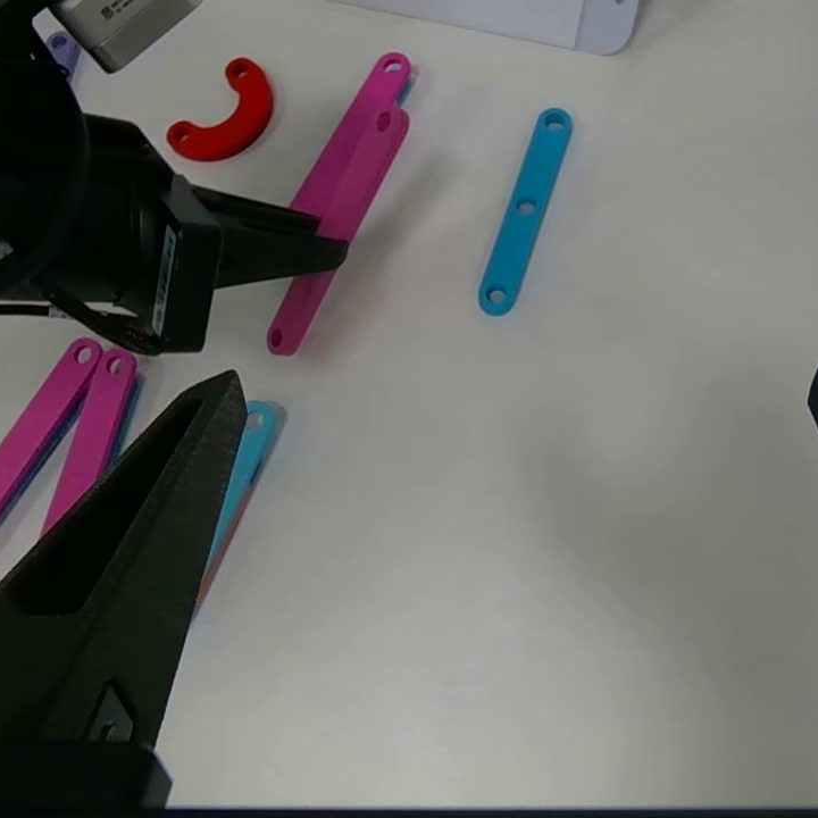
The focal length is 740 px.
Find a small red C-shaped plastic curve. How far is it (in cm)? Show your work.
Pixel: (200, 143)
Opposite edges: (191, 158), (266, 75)
Apparent size = √((266 − 191)² + (158 − 75)²) = 112 px
Real size ≈ 6.3 cm
Depth = focal length × real size ÷ apparent size = 740 × 6.3 ÷ 112 = 41.6 cm
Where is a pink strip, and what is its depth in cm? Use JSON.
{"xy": [109, 390], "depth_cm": 36.5}
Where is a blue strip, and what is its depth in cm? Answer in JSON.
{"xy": [508, 263], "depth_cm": 36.2}
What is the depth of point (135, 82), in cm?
43.7
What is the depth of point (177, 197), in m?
0.269
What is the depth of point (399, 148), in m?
0.384
